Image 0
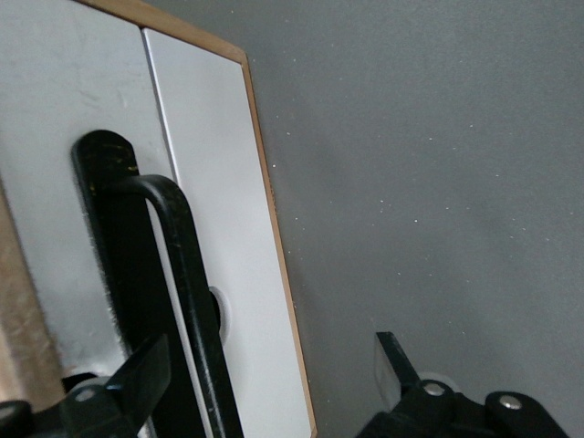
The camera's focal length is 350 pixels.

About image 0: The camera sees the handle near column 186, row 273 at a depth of 14 centimetres.
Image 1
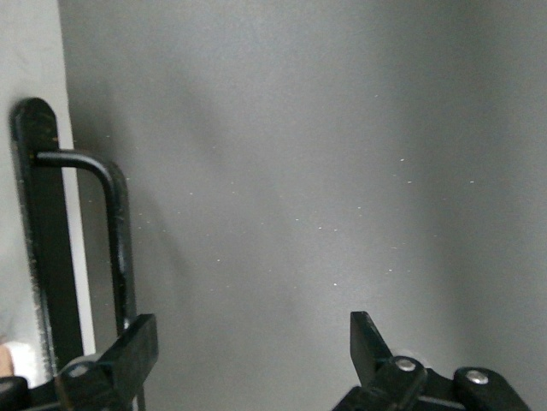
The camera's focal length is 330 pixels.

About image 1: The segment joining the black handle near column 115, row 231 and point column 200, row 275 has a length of 17 centimetres.
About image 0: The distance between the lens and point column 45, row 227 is 12 centimetres.
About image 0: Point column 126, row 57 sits 16 centimetres from the camera.
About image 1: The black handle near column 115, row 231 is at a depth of 15 centimetres.
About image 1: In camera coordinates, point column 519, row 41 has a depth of 30 centimetres.
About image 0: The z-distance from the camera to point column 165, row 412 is 16 centimetres.
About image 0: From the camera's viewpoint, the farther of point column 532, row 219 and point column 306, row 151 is point column 306, row 151.
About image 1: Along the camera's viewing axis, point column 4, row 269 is 15 centimetres out.
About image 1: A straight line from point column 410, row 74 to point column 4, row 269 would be 32 centimetres long.
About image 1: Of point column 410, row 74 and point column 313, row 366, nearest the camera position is point column 410, row 74.
